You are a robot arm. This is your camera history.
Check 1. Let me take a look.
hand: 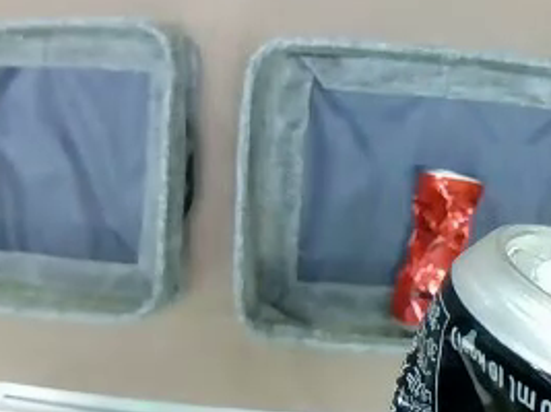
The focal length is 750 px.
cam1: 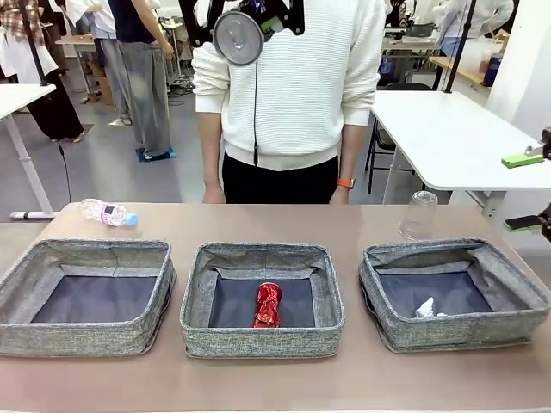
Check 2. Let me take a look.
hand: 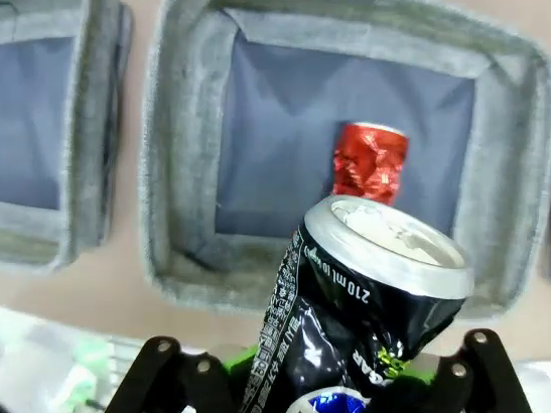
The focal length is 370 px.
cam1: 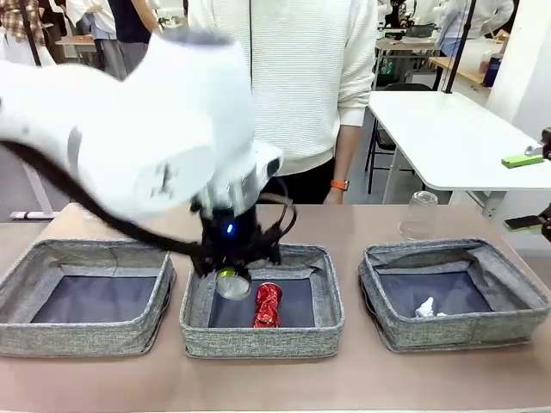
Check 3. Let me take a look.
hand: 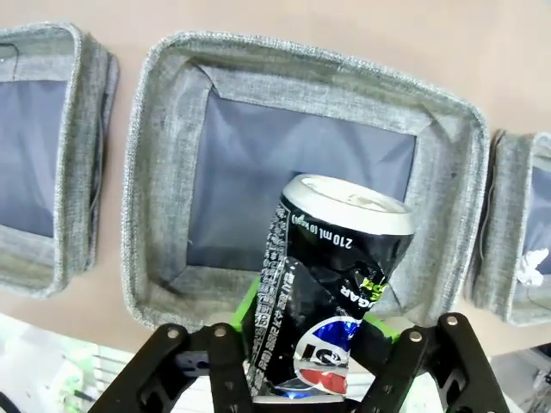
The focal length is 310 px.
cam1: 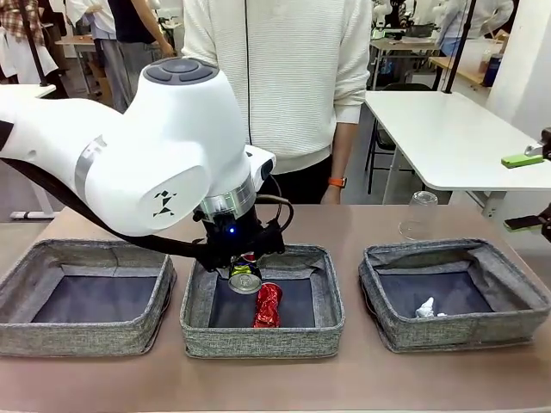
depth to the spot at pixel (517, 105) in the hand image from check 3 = 30.8cm
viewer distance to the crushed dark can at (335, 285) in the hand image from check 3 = 9.6cm
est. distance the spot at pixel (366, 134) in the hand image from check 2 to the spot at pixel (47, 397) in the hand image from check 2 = 51.3cm
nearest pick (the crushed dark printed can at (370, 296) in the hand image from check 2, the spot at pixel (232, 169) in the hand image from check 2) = The crushed dark printed can at (370, 296) in the hand image from check 2
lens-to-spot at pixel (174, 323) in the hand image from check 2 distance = 32.1cm
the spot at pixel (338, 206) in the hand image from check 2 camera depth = 10.7cm
